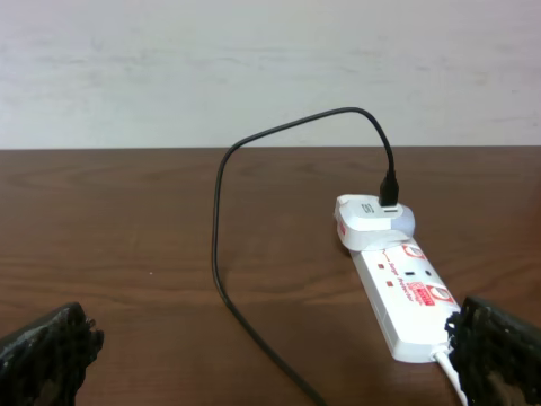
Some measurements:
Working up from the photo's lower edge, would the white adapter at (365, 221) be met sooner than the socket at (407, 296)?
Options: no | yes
no
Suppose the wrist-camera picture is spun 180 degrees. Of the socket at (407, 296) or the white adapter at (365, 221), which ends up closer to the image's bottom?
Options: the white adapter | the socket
the white adapter
